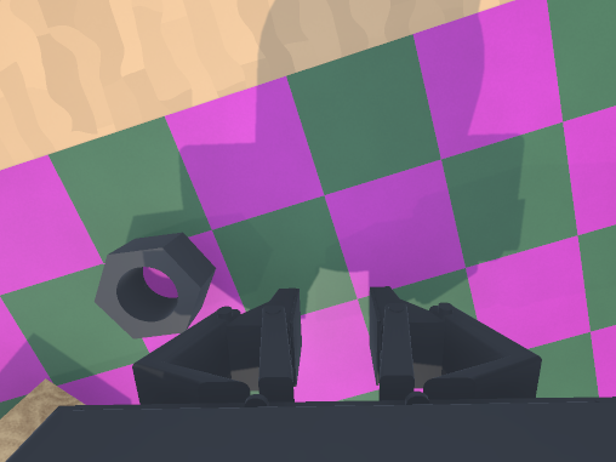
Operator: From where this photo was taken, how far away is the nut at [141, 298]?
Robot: ~13.0 cm
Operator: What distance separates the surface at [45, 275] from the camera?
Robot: ~13.8 cm
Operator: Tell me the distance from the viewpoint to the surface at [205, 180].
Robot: ~12.3 cm
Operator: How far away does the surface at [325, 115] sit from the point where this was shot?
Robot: ~11.4 cm
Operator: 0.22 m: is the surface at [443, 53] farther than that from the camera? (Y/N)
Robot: N
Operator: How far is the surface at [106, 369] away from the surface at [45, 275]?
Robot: ~4.6 cm
